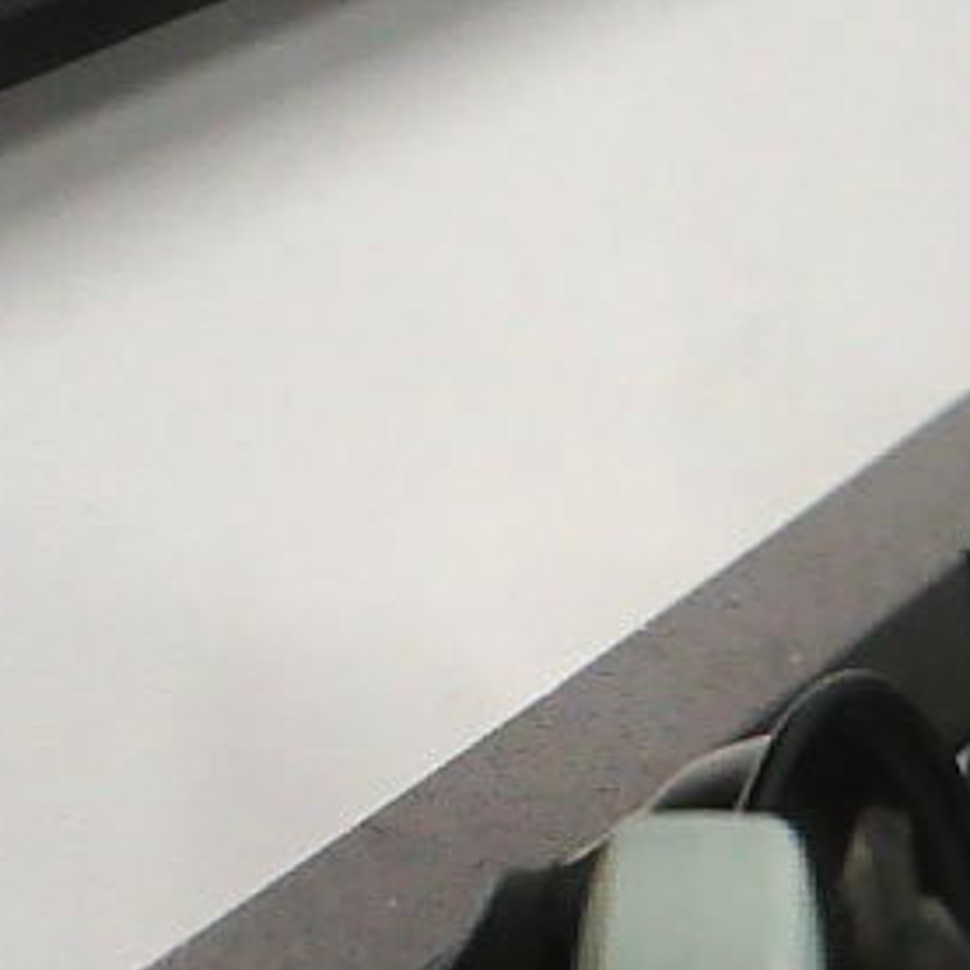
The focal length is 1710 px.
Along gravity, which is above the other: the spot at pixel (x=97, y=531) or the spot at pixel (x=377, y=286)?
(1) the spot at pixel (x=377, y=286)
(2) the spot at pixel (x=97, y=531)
1

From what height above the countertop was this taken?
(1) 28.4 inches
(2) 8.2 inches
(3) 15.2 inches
3

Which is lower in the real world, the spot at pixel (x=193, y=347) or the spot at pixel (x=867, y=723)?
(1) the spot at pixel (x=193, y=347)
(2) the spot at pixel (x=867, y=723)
1

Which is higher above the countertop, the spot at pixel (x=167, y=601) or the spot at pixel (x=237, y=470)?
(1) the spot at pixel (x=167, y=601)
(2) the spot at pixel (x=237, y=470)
2

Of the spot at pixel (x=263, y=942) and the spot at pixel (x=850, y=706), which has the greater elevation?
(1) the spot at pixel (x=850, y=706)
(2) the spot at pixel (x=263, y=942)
1

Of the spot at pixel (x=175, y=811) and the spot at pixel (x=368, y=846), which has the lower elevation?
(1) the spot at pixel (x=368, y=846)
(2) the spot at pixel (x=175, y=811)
1

